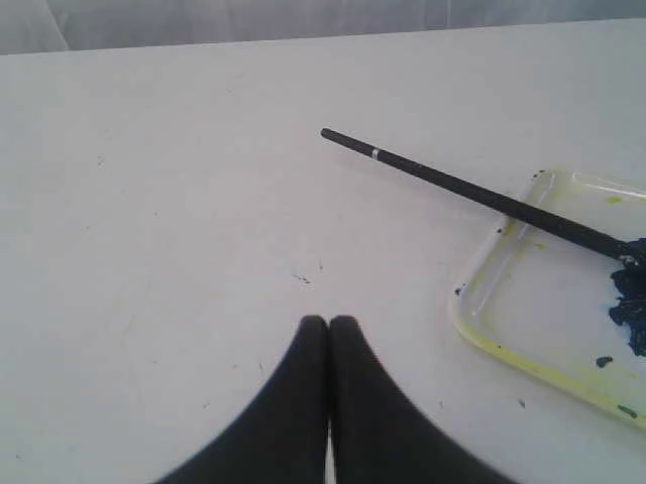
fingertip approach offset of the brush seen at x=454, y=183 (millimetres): 243
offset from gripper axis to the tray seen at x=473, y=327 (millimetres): 86 right, then 87 down
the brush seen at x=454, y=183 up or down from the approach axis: down
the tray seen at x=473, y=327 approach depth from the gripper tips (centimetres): 14.6
